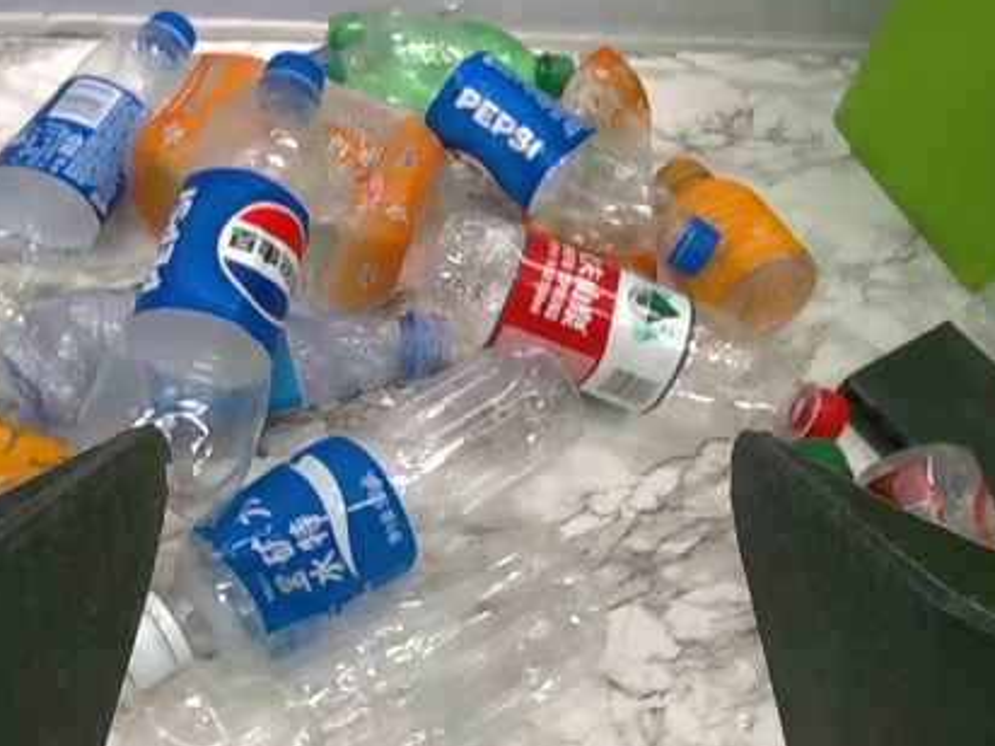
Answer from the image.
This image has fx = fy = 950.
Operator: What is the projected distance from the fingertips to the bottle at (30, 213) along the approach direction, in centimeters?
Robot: 25.2 cm
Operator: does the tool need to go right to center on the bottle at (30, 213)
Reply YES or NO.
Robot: NO
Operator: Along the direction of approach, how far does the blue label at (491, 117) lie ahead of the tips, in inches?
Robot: 13.0 in
